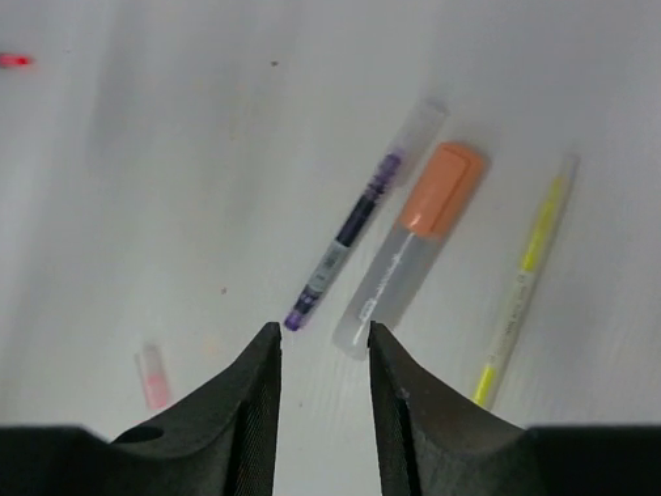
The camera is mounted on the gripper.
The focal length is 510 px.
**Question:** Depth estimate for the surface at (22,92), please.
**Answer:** Roughly 39.3cm.

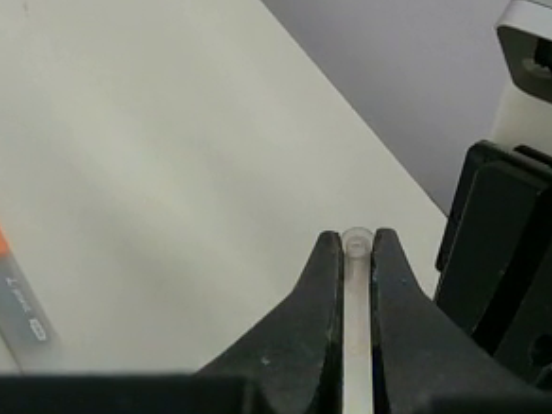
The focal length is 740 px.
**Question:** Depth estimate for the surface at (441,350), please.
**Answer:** Roughly 8.7cm.

